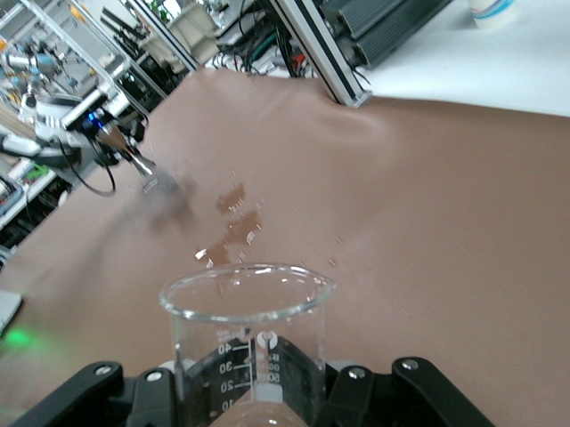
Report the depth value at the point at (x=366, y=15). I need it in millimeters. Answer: That's 605 millimetres.
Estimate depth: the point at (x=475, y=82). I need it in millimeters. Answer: I'd say 471 millimetres.
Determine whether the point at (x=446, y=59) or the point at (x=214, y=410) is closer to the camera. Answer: The point at (x=214, y=410) is closer.
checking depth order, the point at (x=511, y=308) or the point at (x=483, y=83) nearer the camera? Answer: The point at (x=511, y=308), by the look of it.
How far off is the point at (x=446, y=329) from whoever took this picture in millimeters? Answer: Close to 294 millimetres.
